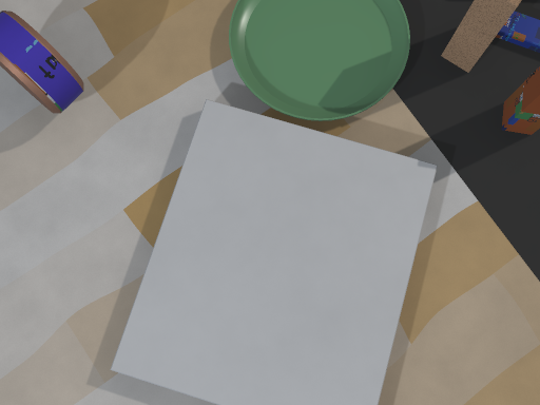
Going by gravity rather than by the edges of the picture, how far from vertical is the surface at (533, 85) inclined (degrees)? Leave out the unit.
0

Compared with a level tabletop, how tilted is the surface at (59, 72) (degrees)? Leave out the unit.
58

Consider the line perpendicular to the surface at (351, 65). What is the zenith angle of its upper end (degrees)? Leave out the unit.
0

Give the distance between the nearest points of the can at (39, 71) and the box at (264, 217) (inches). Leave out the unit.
3.8

